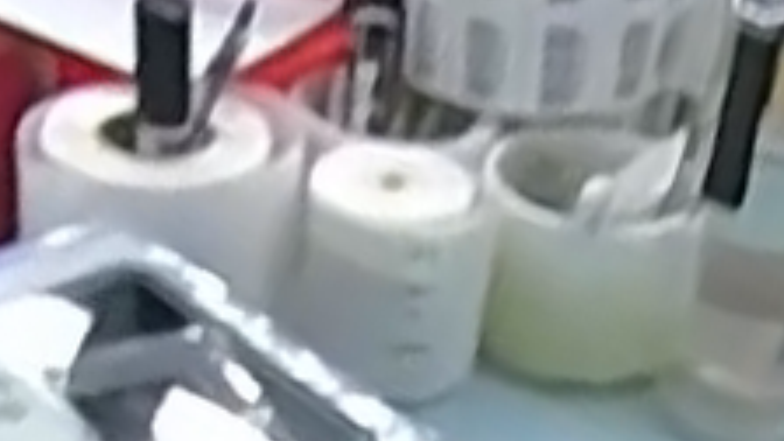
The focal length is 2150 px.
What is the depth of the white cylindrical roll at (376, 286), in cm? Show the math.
Edges: (398, 141), (398, 403)
True span ≈ 9.7 cm
Span in pixels = 403 - 141 = 262 px
Depth = focal length * true span / span in pixels = 2150 * 9.7 / 262 = 79.6 cm
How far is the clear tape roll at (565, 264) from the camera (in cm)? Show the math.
Edges: (590, 127), (588, 386)
True span ≈ 10.0 cm
Span in pixels = sqrt((590 - 588)^2 + (386 - 127)^2) = 259 px
Depth = focal length * true span / span in pixels = 2150 * 10.0 / 259 = 83.0 cm
